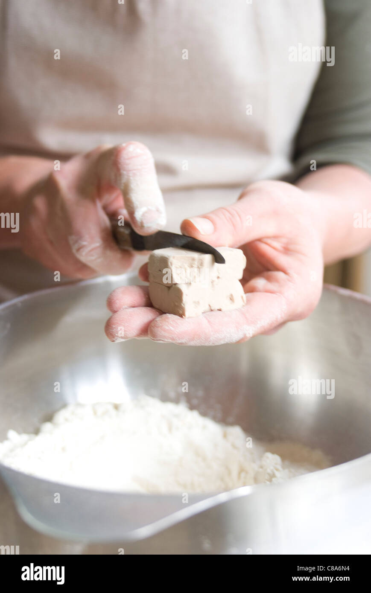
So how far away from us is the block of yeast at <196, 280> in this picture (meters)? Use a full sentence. Relative to the camera, the block of yeast at <196, 280> sits at a depth of 0.471 m.
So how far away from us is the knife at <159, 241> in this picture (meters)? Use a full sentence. Relative to the camera, the knife at <159, 241> sits at a depth of 0.504 m.
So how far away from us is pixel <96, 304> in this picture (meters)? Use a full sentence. Relative to the camera, pixel <96, 304> sits at a depth of 0.570 m.
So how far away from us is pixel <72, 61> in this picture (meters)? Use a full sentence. Relative to the camera, pixel <72, 61> sits at a depth of 0.596 m.
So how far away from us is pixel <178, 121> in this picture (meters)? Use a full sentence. Relative to the camera, pixel <178, 121> sits at a depth of 0.630 m.
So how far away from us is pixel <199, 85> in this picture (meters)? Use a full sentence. Relative to the camera, pixel <199, 85> sits at a depth of 0.618 m.
